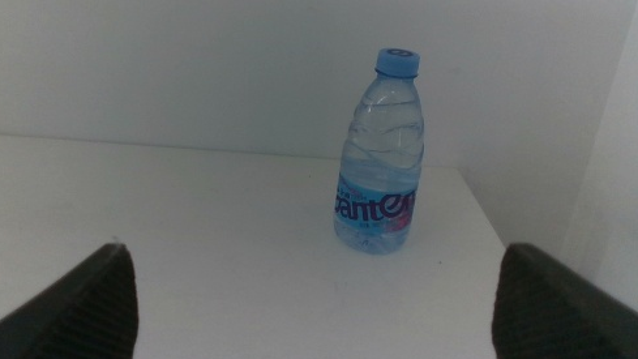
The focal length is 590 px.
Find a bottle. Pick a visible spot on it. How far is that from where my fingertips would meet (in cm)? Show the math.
Where the fingertips would meet: pixel (318, 286), depth ≈ 11.9 cm
Bottle: pixel (385, 139), depth ≈ 43.9 cm
Forward = object depth - fingertip depth = 43.9 - 11.9 = 32.0 cm
Right of the fingertips ≈ 6.7 cm
Down from the fingertips ≈ -2.4 cm
Distance = sqrt(forward^2 + right^2 + down^2) = sqrt(32.0^2 + 6.7^2 + (-2.4)^2) = 32.8 cm
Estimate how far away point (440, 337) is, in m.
0.401
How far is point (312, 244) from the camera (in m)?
0.490
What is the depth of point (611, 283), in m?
0.577
